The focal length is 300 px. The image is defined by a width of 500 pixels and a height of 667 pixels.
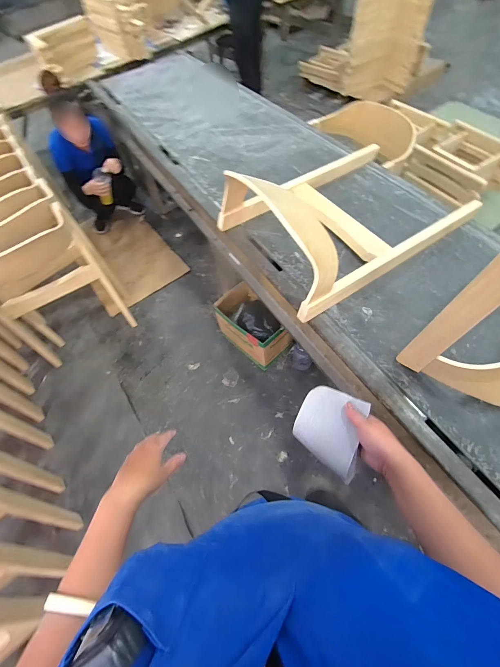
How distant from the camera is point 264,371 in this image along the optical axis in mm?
1553

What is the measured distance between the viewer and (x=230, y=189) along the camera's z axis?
1019 mm

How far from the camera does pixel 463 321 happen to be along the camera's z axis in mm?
569

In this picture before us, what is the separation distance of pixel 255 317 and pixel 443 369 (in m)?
0.870

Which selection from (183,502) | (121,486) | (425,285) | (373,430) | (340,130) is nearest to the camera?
(121,486)

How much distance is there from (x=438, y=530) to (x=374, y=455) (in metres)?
0.122

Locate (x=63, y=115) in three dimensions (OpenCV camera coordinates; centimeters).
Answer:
(-96.4, -112.7, 156.3)

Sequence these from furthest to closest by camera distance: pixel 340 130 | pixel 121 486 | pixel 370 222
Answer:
pixel 340 130
pixel 370 222
pixel 121 486

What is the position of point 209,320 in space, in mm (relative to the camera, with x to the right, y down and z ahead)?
(-237, -78, 1779)

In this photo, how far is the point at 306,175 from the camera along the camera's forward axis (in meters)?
1.156

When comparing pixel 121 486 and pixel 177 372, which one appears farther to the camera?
pixel 177 372

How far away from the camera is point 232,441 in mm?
1414

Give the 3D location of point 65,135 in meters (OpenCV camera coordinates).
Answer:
(-1.007, -1.080, 1.650)

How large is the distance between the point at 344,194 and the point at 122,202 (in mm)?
1624

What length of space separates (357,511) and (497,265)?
1.077m

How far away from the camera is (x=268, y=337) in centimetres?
138.2

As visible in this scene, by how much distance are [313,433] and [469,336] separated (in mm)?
581

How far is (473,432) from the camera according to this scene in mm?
681

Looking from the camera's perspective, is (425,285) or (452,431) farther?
(425,285)

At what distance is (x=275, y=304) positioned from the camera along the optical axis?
1175mm

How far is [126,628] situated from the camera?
19.9 centimetres

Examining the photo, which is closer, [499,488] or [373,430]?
[373,430]

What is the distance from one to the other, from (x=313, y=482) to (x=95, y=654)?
1257 millimetres
